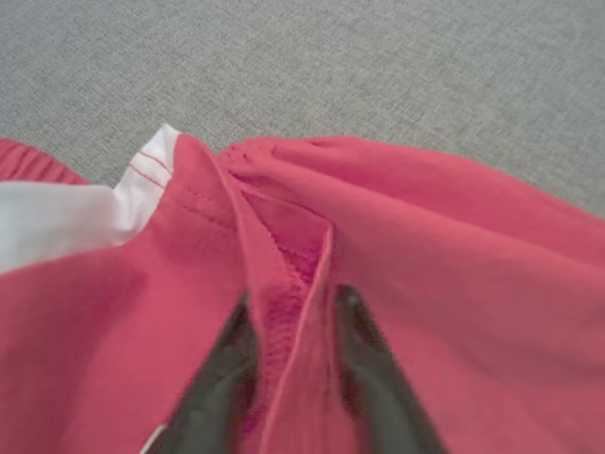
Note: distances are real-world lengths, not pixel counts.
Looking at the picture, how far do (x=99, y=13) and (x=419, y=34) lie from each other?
0.168 m

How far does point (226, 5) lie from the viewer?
0.672ft

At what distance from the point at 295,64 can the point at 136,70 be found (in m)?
0.076

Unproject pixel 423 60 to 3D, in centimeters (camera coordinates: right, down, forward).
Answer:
(4.9, -6.7, 16.5)

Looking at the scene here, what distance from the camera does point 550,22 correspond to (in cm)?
16.8

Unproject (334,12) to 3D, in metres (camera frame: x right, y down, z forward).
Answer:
(0.015, -0.099, 0.189)

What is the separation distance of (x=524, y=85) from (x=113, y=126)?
162 millimetres

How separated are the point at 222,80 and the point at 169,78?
0.085 feet

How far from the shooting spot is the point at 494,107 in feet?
0.475

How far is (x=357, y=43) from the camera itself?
176 millimetres

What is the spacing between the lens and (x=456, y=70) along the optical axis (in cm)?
16.0

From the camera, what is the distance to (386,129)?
0.149m

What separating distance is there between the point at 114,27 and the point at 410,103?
0.159 metres

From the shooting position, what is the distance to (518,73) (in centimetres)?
15.4

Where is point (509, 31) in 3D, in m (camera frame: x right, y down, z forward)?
(0.085, -0.080, 0.168)

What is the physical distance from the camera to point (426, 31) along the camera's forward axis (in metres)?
0.174

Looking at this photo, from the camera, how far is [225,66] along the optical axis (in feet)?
0.591

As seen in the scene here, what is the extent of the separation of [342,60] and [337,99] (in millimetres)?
23
